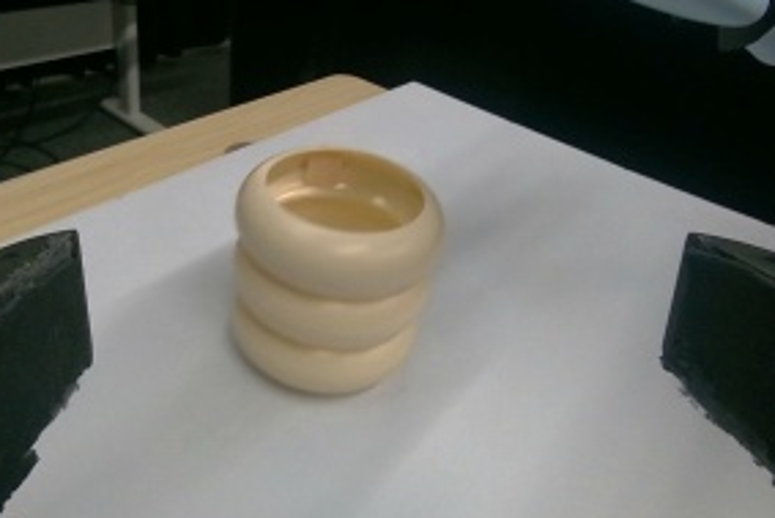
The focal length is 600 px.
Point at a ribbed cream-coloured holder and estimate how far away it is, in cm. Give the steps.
Pixel: (338, 215)
Edge pixels: (335, 393), (341, 149)
Apparent span = √((341 − 335)² + (393 − 149)²) = 244 px
True span ≈ 12.7 cm
Depth = focal length × true span ÷ apparent span = 600 × 12.7 ÷ 244 = 31.2 cm
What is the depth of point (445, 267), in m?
0.411
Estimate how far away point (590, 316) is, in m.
0.389
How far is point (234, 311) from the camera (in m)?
0.315
